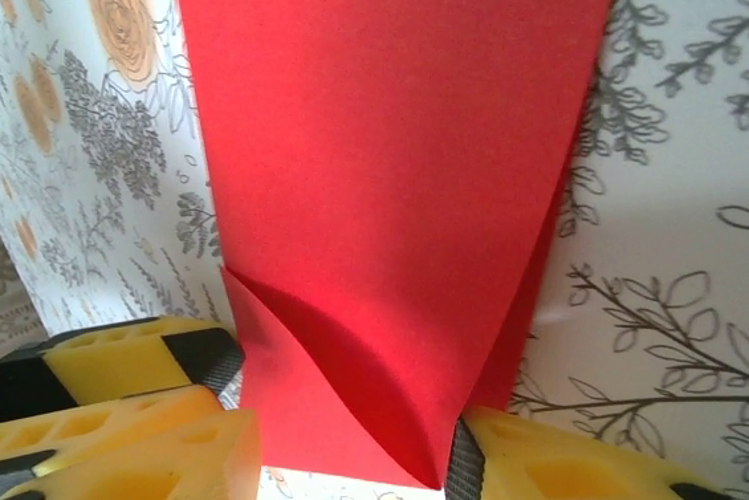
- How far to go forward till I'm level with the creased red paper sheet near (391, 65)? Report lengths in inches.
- Approx. 0.6in.
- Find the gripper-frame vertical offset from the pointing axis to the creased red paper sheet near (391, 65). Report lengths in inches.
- 2.4in up.
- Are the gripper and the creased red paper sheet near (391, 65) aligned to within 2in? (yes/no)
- no
